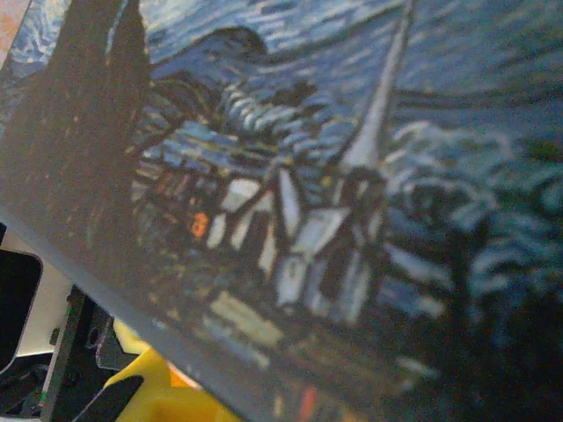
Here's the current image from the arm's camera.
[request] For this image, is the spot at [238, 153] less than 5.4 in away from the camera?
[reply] yes
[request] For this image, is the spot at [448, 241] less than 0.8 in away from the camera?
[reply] no
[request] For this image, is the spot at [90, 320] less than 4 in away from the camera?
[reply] no
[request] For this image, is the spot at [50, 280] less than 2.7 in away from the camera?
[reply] no
